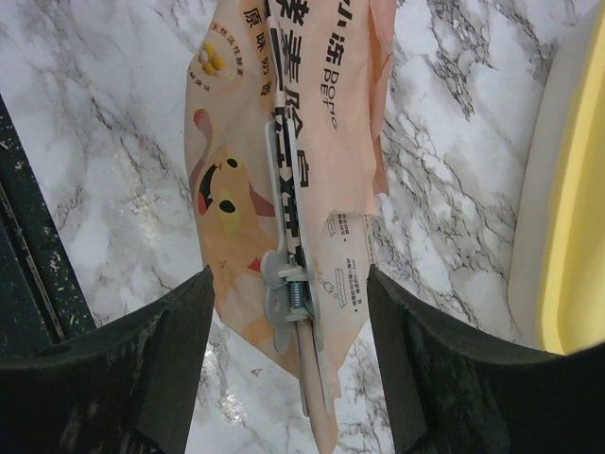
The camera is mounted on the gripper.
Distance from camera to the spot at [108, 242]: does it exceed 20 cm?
Yes.
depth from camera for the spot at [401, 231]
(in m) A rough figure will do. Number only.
0.34
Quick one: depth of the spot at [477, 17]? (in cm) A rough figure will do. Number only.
35
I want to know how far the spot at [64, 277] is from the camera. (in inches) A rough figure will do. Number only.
12
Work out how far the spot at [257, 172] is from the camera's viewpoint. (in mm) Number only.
196
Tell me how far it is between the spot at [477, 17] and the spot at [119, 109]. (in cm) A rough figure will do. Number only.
34
